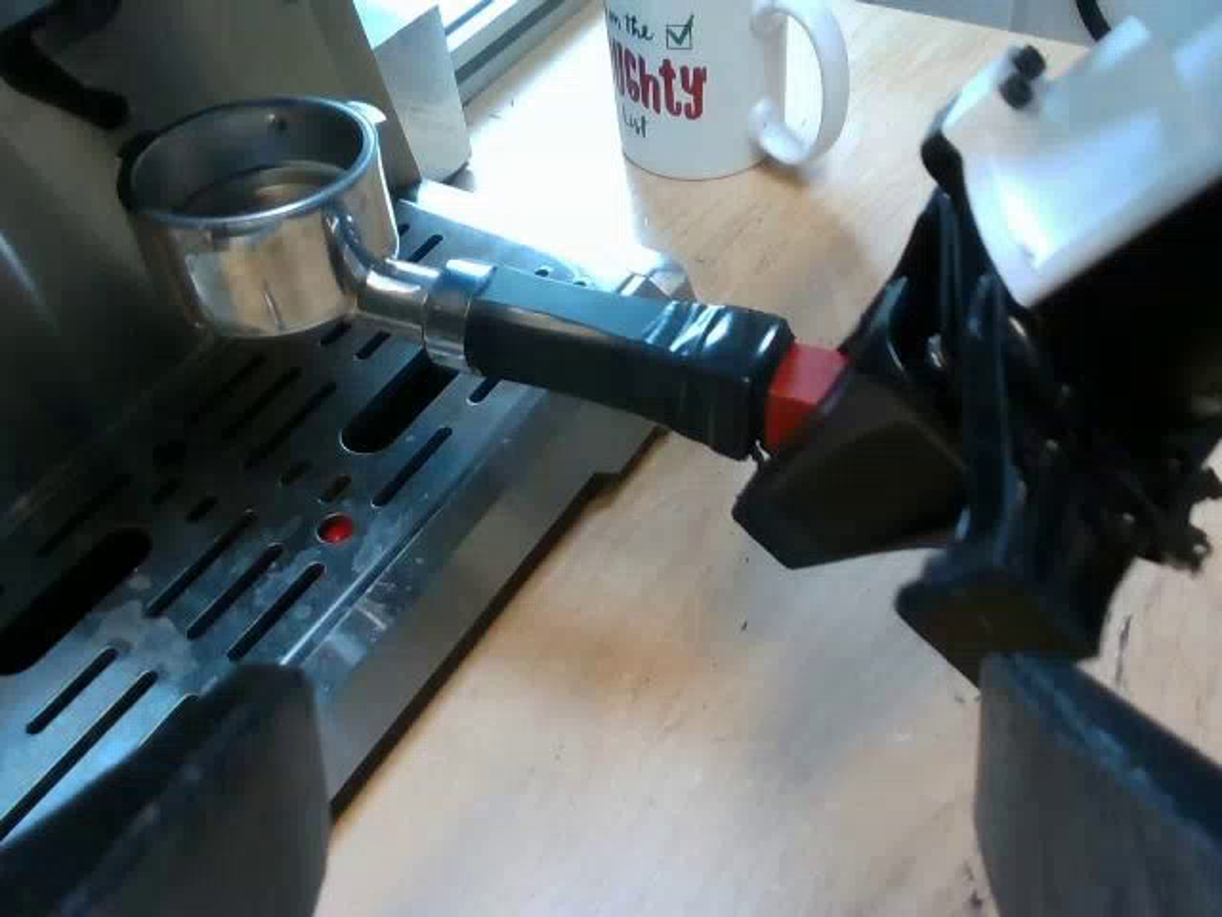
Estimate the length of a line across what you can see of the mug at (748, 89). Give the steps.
True size: about 10.6 cm
Endpoints: (615, 89), (846, 89)
Apparent size = 846 - 615 = 231 px
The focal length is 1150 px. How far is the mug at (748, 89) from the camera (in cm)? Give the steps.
Distance = focal length * true size / apparent size = 1150 * 10.6 / 231 = 52.8 cm
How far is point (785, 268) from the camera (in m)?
0.49
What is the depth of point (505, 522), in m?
0.35
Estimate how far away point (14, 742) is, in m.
0.30
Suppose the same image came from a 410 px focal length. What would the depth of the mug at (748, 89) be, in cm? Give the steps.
Distance = focal length * true size / apparent size = 410 * 10.6 / 231 = 18.8 cm
